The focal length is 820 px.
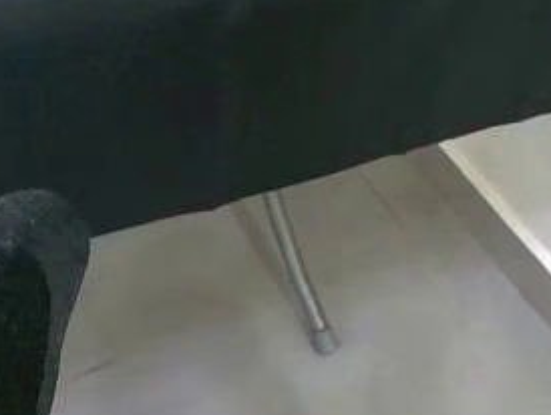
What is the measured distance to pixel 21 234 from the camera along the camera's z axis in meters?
0.083

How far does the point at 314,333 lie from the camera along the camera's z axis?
1008 millimetres

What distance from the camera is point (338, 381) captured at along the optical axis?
990 mm

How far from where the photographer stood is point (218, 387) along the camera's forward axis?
0.969m

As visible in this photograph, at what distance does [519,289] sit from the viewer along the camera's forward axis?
107.5 cm

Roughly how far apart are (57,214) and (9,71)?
15.3 cm

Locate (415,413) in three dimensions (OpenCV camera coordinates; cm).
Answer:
(16.2, 23.6, 97.3)

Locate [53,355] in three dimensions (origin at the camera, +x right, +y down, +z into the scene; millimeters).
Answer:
(-23, 15, 87)

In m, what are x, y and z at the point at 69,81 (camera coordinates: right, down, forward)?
(-0.062, -0.038, 0.242)

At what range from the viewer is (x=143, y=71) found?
0.820 ft

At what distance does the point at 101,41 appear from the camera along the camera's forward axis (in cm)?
23.6

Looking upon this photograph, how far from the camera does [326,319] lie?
101.6 cm

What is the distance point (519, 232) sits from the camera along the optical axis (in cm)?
103.8
